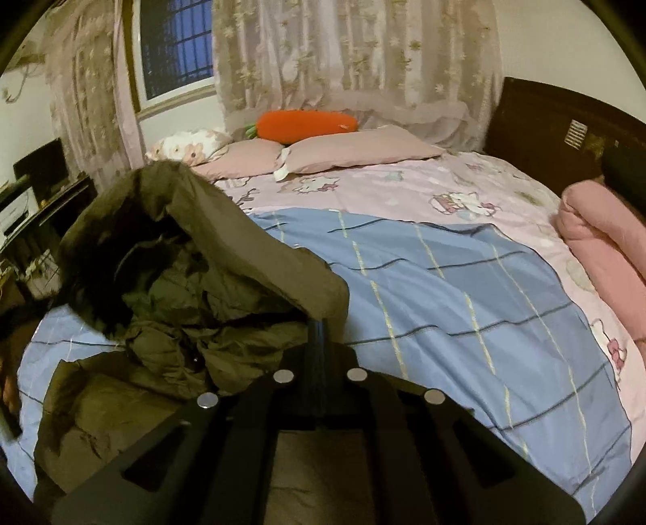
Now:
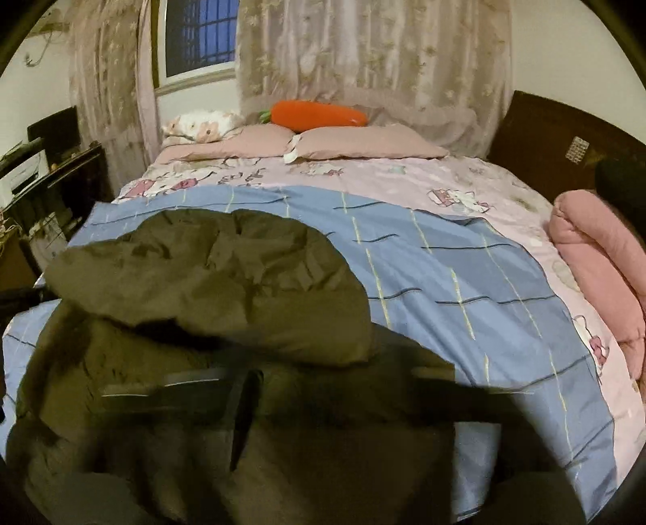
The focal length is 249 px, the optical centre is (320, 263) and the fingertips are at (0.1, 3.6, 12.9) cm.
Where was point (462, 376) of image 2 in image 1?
[483, 417]
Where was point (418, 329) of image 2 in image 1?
[435, 371]
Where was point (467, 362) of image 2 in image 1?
[487, 400]
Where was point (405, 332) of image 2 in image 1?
[420, 377]
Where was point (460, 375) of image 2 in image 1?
[481, 418]
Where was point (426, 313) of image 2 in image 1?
[442, 353]
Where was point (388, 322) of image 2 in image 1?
[401, 365]
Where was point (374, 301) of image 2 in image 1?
[385, 342]
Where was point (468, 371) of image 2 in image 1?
[489, 411]
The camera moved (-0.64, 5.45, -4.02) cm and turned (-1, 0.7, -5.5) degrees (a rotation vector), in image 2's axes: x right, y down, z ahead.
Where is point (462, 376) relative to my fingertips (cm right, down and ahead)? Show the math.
In image 1: (483, 417)
Lens distortion: too large to triangulate
Depth: about 25.9 cm
Right of the camera: about 18.4 cm
Down from the camera: about 14.6 cm
From the fingertips = (right, down, depth) - fingertips = (18.4, 14.6, 25.9) - (0.1, 3.6, 12.9) = (18.3, 11.0, 13.0) cm
Would closing now pinch that exact spot? no
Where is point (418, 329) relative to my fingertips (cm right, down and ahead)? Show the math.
In image 1: (435, 371)
Lens distortion: too large to triangulate
Depth: about 31.6 cm
Right of the camera: about 13.6 cm
Down from the camera: about 9.2 cm
From the fingertips = (right, down, depth) - fingertips = (13.6, 9.2, 31.6) - (0.1, 3.6, 12.9) = (13.5, 5.6, 18.7) cm
Would closing now pinch that exact spot? no
